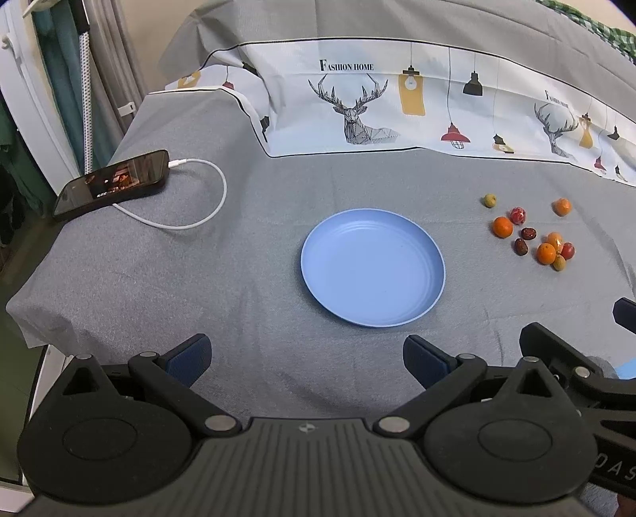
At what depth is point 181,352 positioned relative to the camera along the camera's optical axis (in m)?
0.108

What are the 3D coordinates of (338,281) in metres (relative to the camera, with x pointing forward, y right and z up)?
(0.399, 0.039, -0.021)

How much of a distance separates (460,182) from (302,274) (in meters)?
0.388

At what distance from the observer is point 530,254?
1.364 feet

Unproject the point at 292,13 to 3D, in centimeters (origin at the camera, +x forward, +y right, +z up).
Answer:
(49.4, -3.9, 57.7)

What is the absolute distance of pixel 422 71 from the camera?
0.563m

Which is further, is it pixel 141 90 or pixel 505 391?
pixel 141 90

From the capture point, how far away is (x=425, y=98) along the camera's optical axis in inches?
23.83

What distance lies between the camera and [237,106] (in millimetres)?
478

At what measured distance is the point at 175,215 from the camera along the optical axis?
1.001ft

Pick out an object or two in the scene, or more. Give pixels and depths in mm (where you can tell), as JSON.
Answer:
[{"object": "white charging cable", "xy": [224, 187]}, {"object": "black phone", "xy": [111, 185], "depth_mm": 284}, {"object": "folded printed quilt", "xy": [398, 100], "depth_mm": 611}, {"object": "empty blue plate", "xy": [373, 275], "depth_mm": 405}]

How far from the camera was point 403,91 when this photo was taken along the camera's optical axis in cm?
60.3

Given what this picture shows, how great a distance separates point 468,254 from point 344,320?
0.763ft

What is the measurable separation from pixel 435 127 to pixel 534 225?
333 millimetres

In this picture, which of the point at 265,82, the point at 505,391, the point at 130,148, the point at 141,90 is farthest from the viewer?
the point at 141,90

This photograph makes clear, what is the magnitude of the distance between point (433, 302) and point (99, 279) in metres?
0.380

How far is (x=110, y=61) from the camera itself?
54.2cm

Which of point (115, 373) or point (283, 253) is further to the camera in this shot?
point (283, 253)
